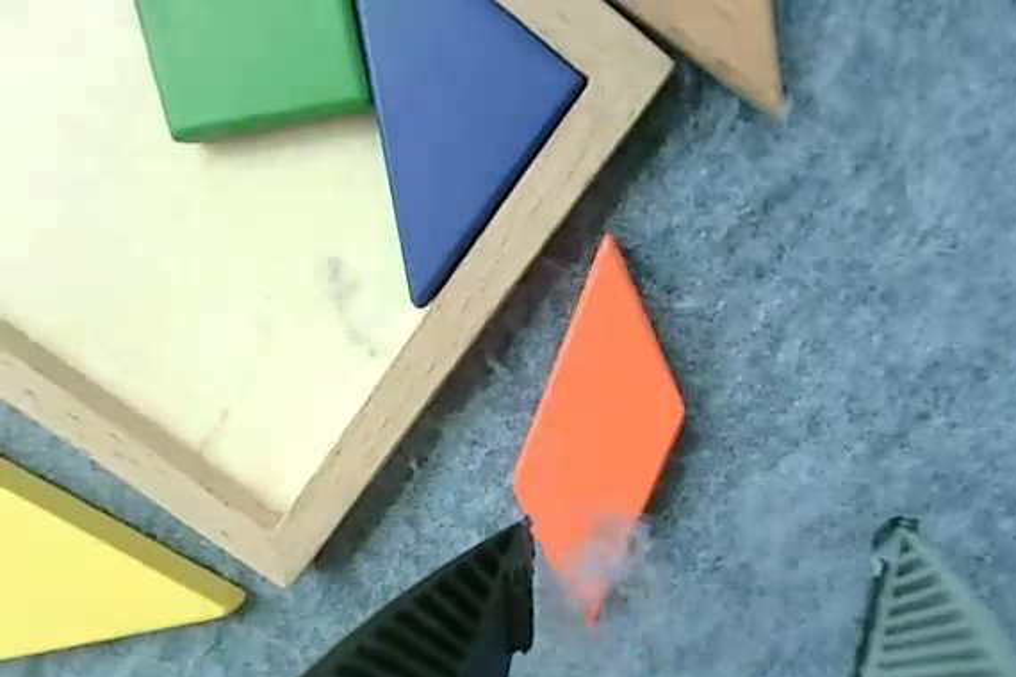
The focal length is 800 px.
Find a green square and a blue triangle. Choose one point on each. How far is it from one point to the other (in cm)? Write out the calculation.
Green square: pixel (239, 66), depth ≈ 12.8 cm
Blue triangle: pixel (473, 93), depth ≈ 12.7 cm
Gap across the image ≈ 3.7 cm
Depth gap = 12.8 - 12.7 = 0.1 cm
Straight-line distance = sqrt(gap across the image^2 + depth gap^2) = sqrt(3.7^2 + 0.1^2) = 3.7 cm
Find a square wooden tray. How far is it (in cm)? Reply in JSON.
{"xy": [211, 328], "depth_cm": 14.8}
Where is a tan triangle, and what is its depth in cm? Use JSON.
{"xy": [726, 36], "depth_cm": 12.1}
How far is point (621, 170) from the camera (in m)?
0.135
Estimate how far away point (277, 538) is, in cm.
15.4
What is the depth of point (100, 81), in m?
0.138
